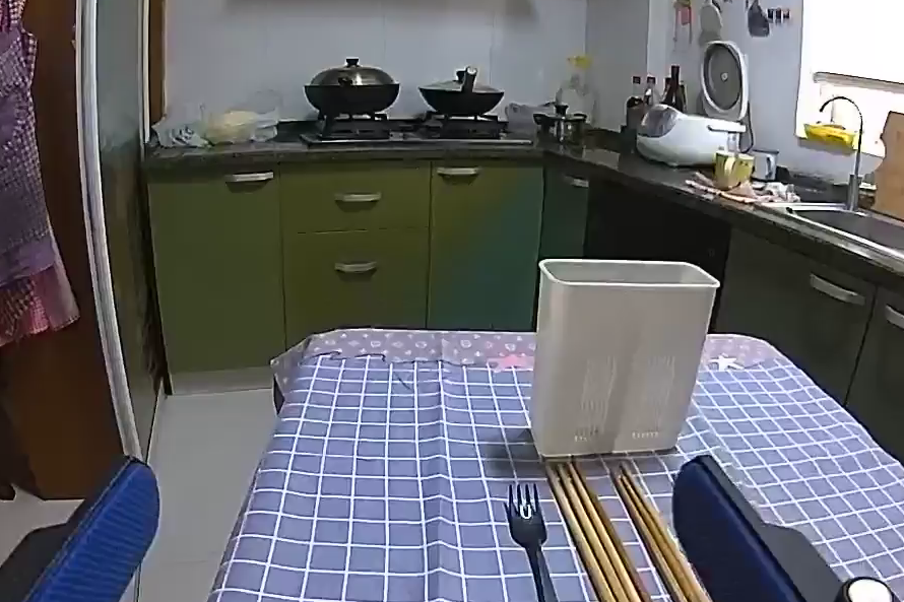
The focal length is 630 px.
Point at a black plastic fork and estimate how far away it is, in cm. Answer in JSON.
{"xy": [529, 530], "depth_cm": 41.6}
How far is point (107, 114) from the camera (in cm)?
132.4
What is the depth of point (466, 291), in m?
2.103
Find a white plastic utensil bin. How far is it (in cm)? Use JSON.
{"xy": [620, 328], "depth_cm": 46.5}
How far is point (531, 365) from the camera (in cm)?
67.3
